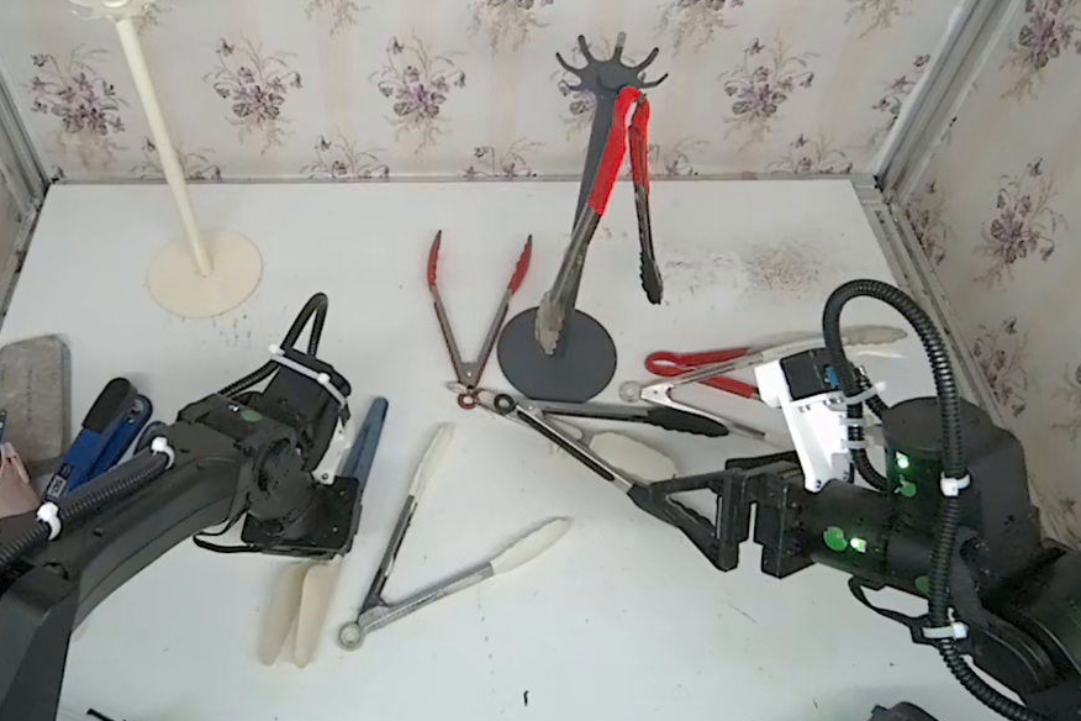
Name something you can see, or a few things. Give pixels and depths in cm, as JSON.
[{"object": "grey whiteboard eraser", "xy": [32, 375], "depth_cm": 99.6}, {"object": "cream utensil rack stand", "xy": [196, 272], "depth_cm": 112.1}, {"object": "cream tipped steel tongs", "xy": [375, 609], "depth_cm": 84.5}, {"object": "red tipped steel tongs", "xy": [467, 369], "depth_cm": 102.5}]
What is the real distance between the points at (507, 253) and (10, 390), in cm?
59.6
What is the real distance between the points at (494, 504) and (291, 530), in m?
0.253
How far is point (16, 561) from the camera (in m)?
0.461
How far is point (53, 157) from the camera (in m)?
1.234
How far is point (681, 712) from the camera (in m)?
0.815
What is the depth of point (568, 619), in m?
0.865
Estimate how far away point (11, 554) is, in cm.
46.1
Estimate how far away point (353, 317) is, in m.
1.087
